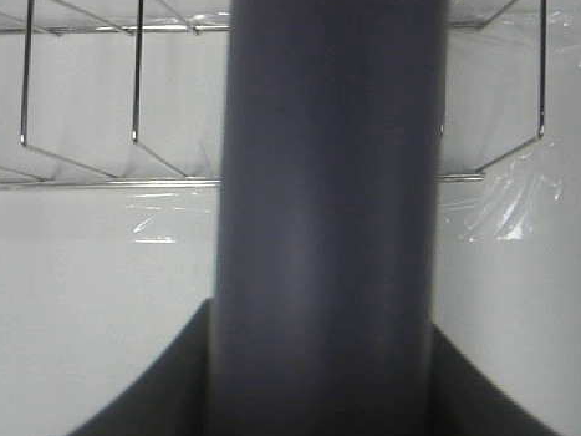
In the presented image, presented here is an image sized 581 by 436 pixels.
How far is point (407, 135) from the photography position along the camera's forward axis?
8.4 centimetres

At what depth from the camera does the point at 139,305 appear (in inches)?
13.06

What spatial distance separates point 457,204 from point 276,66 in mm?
256

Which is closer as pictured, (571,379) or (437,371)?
(437,371)

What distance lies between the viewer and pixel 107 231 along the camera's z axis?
0.332 metres

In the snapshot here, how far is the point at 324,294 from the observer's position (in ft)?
0.268

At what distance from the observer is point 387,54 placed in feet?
0.266

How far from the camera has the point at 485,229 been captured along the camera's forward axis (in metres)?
0.321

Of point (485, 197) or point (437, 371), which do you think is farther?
point (485, 197)

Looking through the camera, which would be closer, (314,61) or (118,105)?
(314,61)

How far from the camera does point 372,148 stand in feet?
0.268

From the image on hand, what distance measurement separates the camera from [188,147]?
0.329 metres

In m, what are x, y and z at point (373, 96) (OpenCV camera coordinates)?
(0.011, -0.016, 0.081)

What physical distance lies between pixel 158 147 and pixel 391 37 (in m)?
0.262

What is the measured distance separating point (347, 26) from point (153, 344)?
279 millimetres

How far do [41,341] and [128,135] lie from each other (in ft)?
0.383

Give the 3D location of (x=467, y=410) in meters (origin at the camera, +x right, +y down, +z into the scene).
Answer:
(0.022, 0.024, 0.080)

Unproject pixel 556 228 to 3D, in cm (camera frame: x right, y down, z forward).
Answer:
(13.6, 0.5, 31.9)

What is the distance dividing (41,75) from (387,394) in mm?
304

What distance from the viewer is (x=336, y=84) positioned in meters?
0.080

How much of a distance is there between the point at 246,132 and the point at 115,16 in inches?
10.91
